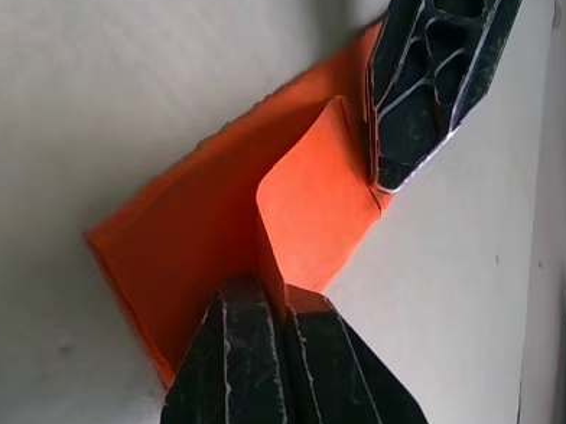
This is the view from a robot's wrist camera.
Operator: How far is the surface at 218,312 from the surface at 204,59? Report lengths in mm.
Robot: 53
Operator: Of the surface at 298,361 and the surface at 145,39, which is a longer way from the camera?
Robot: surface at 145,39
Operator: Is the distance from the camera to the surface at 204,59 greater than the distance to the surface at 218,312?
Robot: yes
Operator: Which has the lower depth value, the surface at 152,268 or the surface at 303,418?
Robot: surface at 303,418
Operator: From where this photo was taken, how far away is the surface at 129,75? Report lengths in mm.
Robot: 94
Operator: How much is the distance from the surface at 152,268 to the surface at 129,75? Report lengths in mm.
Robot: 33
